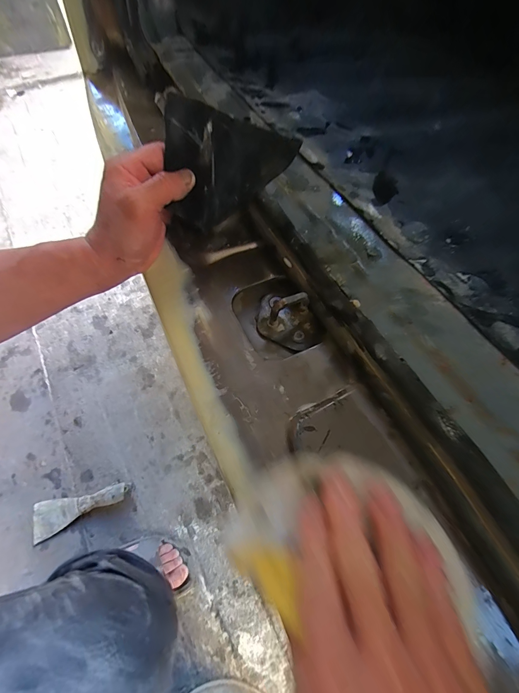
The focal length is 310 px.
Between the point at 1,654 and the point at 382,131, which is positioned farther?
the point at 382,131

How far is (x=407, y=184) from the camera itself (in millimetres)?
321

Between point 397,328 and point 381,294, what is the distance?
3.2 centimetres

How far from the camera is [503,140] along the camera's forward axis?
392 mm

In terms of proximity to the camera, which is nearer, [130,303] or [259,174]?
[259,174]

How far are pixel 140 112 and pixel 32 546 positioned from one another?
2.588 ft

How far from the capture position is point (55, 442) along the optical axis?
68.7 cm

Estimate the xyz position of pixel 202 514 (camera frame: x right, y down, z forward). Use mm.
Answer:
(-118, 344, 635)

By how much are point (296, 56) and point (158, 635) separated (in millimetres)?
757

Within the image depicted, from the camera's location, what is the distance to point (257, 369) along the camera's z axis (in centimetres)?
25.2

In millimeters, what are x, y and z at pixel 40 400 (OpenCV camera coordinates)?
(-514, 127, 726)

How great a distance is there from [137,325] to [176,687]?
73.5 centimetres

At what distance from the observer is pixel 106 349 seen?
2.651 ft

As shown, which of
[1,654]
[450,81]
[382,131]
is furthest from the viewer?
[450,81]

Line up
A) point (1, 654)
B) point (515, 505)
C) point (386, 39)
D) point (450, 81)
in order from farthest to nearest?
point (386, 39)
point (450, 81)
point (1, 654)
point (515, 505)

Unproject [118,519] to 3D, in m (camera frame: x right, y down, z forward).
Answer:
(-0.280, 0.345, 0.616)

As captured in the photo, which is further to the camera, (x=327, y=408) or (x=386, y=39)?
(x=386, y=39)

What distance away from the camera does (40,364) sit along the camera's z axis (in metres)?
0.769

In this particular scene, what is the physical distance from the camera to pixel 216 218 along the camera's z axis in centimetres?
29.9

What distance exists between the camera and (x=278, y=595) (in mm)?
167

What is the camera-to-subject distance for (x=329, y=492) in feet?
0.635

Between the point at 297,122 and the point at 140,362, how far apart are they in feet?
2.095

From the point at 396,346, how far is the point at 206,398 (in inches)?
5.83
